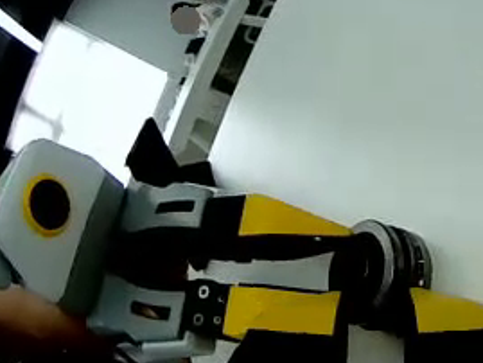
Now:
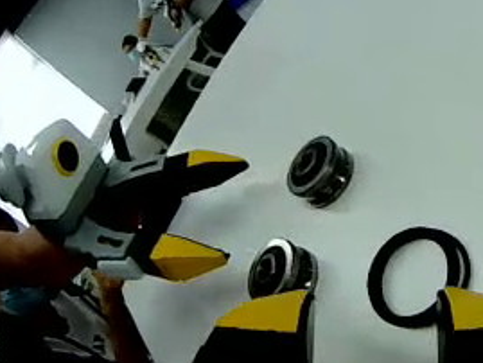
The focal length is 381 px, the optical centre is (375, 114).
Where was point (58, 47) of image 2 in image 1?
[111, 24]
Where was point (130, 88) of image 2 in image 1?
[189, 50]
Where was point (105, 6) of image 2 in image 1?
out of view
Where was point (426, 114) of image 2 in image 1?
out of view
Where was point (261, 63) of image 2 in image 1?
[302, 36]
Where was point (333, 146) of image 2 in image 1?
[393, 251]
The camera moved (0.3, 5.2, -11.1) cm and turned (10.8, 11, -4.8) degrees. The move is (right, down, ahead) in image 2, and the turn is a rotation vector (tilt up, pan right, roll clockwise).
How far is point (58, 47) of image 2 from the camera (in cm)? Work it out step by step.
Match in image 1: (111, 24)
Lens distortion: too large to triangulate
Depth ≈ 310.6 cm
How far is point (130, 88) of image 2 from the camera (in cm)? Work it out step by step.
Match in image 1: (189, 50)
Lens distortion: too large to triangulate
Depth ≈ 280.4 cm
